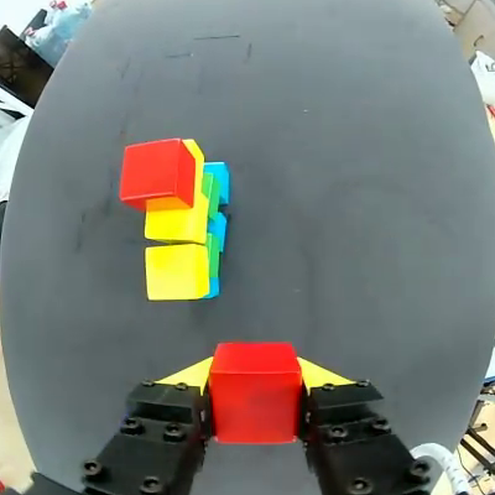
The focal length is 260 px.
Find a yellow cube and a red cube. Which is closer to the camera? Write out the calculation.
Yellow cube: pixel (177, 269), depth ≈ 14.2 cm
Red cube: pixel (255, 378), depth ≈ 8.5 cm
Comparison: 8.5 < 14.2
Closer to the camera: red cube
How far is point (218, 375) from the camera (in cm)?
8.6
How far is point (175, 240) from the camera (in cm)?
14.5
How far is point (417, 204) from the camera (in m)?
0.219
